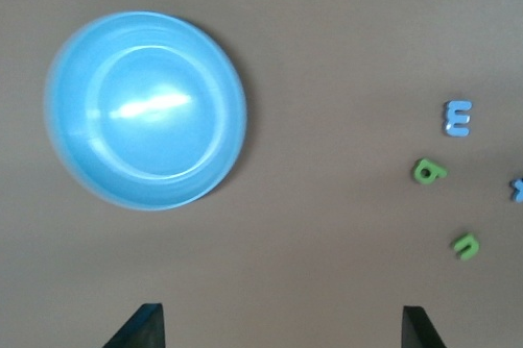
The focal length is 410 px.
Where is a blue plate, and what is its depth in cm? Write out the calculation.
Pixel: (145, 108)
Opposite edges: (45, 110), (245, 110)
Span in the image = 245 − 45 = 200 px
True span ≈ 20.5 cm
Depth = focal length × true span ÷ span in the image = 410 × 20.5 ÷ 200 = 42.0 cm
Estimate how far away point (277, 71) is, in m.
0.422
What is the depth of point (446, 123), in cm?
42.9
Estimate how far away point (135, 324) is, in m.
0.131
